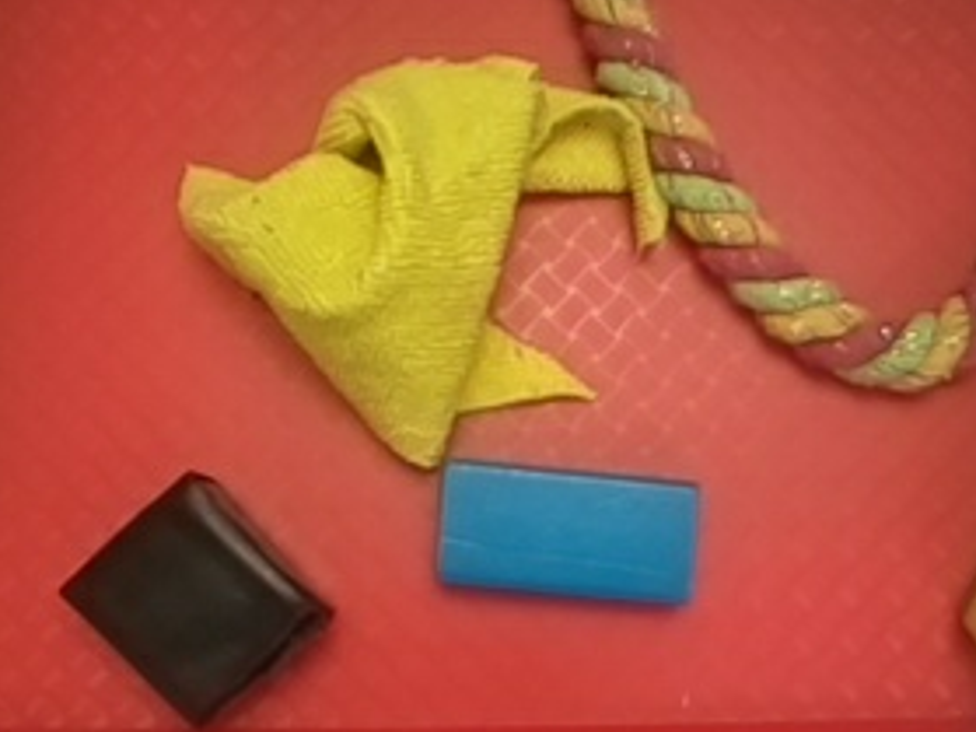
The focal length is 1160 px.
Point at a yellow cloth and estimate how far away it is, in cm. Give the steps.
Location: (376, 239)
Edge pixels: (291, 336), (646, 147)
Span in the image = √((646 - 291)² + (336 - 147)²) = 402 px
Physical span ≈ 9.6 cm
Distance = focal length × physical span / span in the image = 1160 × 9.6 / 402 = 27.7 cm
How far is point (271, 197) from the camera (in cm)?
25.7
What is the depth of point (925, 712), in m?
0.286
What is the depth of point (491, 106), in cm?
25.6
